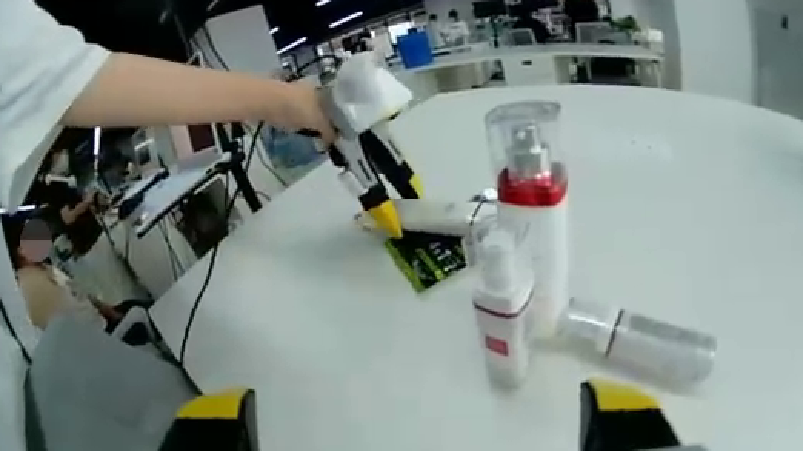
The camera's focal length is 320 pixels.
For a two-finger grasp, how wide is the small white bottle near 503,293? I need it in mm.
28 millimeters
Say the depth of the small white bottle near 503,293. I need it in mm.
152 millimeters
